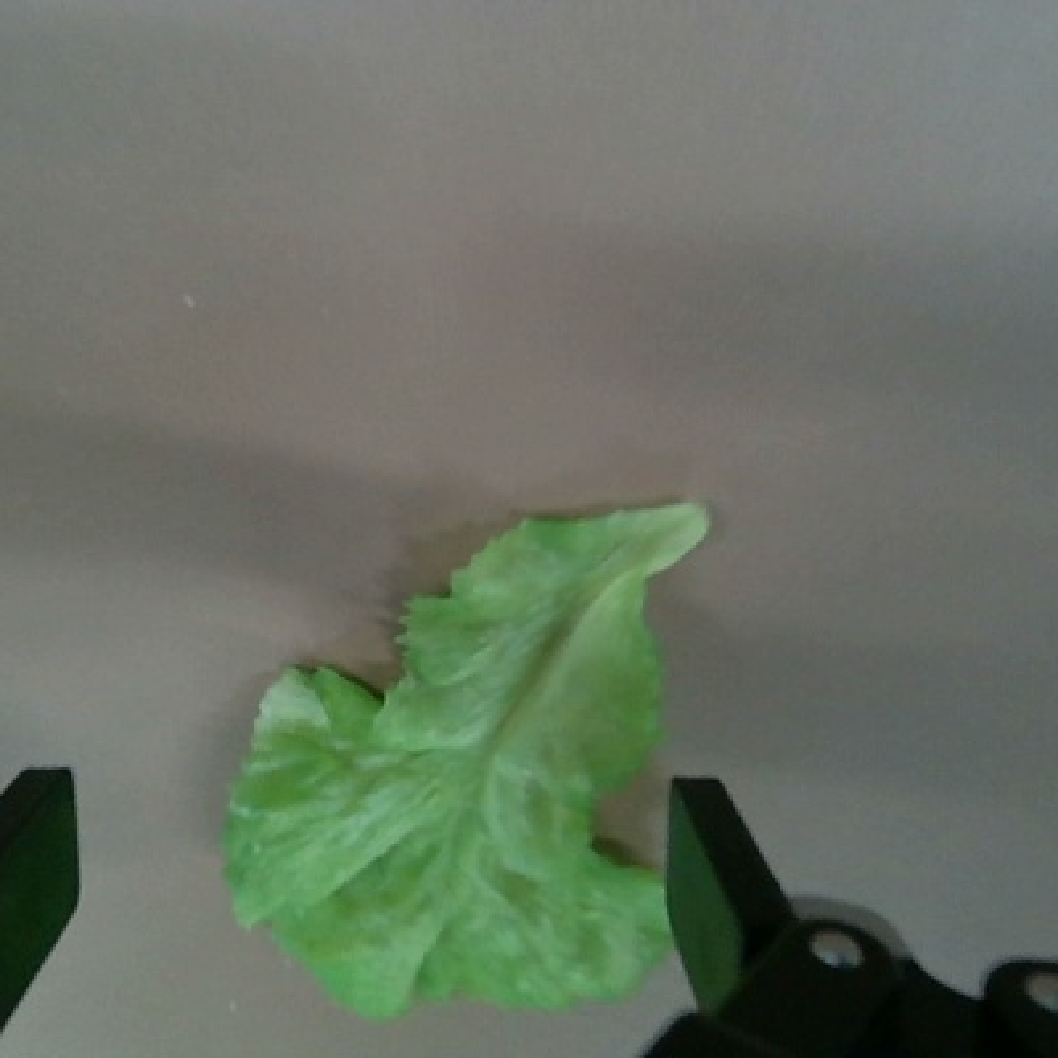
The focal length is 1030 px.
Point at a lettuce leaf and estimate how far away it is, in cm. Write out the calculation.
Location: (466, 805)
Edge pixels: (252, 737), (640, 769)
Size in the image = √((640 − 252)² + (769 − 737)²) = 389 px
Real size ≈ 9.4 cm
Distance = focal length × real size / size in the image = 1030 × 9.4 / 389 = 24.9 cm
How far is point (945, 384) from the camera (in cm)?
20.7
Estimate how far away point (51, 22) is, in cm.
20.0
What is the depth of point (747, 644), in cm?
23.5
